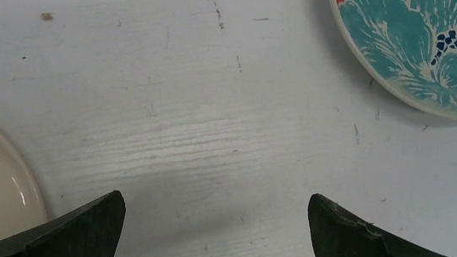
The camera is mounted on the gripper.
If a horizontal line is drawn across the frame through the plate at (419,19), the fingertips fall below it.
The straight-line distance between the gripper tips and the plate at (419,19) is 23 centimetres.
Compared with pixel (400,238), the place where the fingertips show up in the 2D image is higher.
